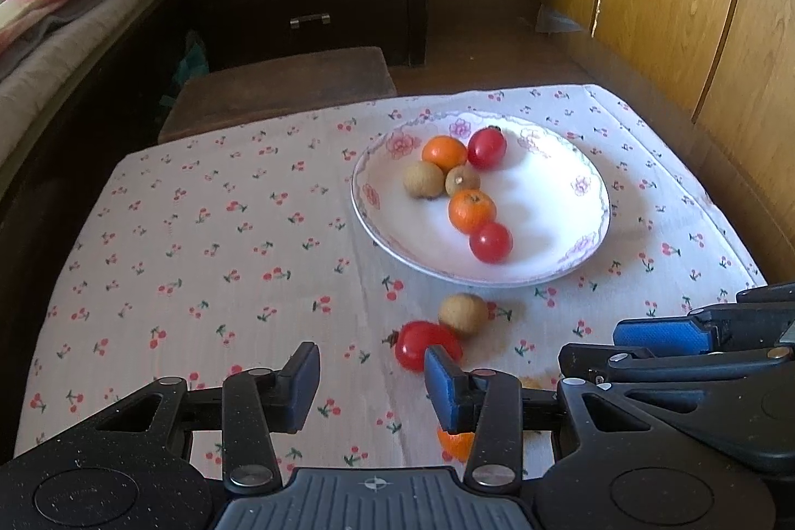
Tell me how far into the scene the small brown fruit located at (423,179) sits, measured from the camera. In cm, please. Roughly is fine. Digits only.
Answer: 29
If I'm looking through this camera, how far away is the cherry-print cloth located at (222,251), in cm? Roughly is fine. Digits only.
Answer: 29
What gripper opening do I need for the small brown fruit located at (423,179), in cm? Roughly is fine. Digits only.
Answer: 3
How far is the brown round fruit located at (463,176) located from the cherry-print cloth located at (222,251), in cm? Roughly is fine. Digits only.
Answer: 19
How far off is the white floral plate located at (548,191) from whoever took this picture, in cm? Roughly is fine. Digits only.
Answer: 30
